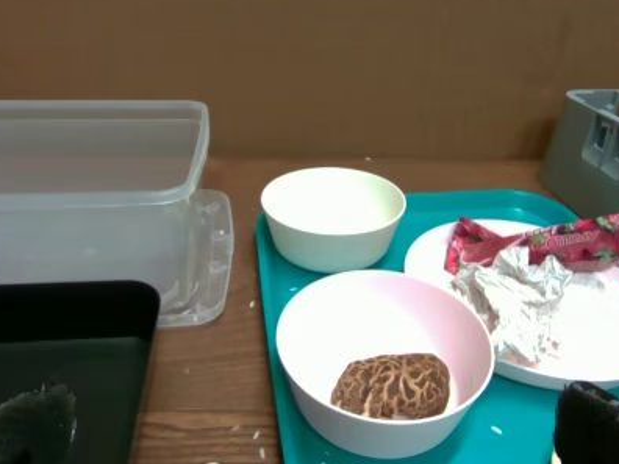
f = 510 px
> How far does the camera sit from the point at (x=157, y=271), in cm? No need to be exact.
33
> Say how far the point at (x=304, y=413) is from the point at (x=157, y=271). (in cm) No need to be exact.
14
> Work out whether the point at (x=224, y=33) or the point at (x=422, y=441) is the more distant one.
point at (x=224, y=33)
